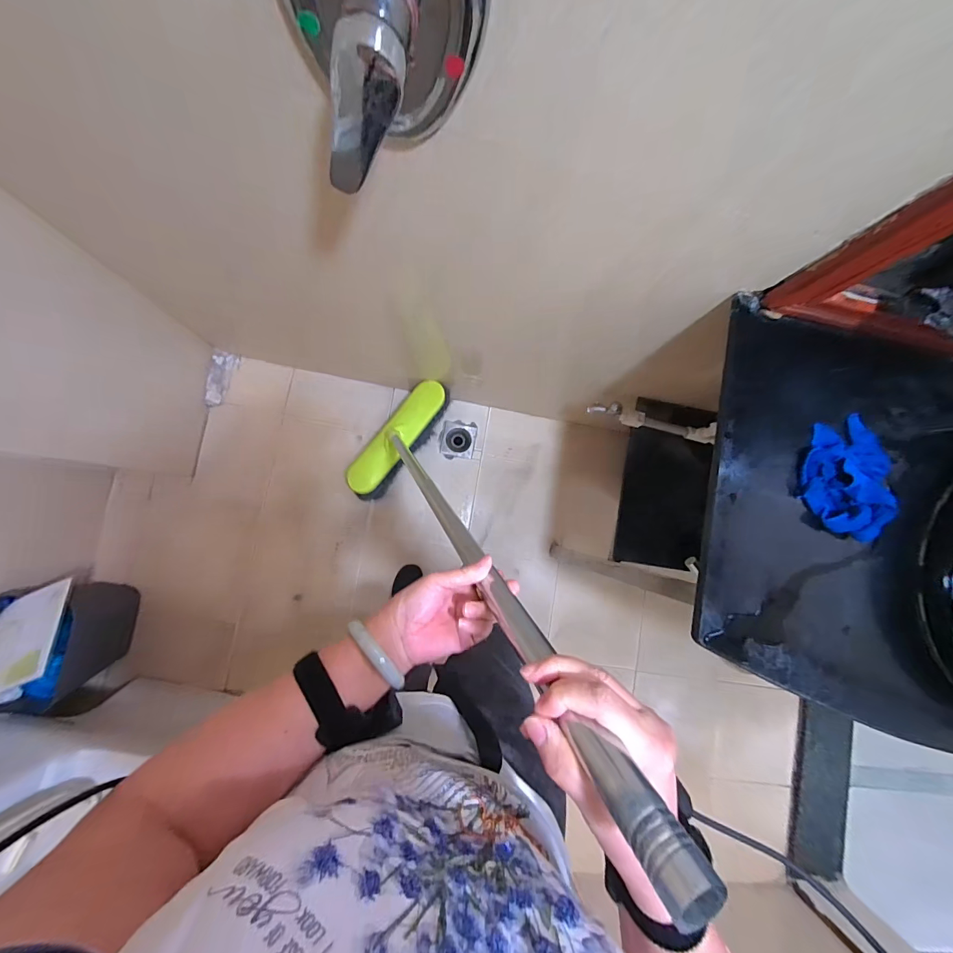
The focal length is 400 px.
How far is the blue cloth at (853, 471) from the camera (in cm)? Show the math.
Endpoints: (856, 413), (856, 541)
Physical span ≈ 16.2 cm
Apparent span = 541 − 413 = 128 px
Depth = focal length × physical span / apparent span = 400 × 16.2 / 128 = 50.6 cm
